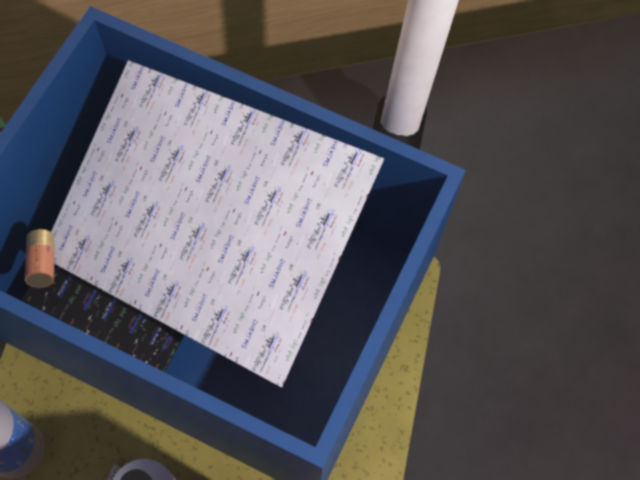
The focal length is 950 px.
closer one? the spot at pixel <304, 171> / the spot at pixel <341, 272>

It's the spot at pixel <304, 171>.

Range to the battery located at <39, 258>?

It's roughly 0.886 meters from the lens.

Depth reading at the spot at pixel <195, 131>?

Looks like 0.878 meters.

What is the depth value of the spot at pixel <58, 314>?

0.937 meters, roughly.

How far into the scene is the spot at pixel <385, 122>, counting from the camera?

0.978 meters.

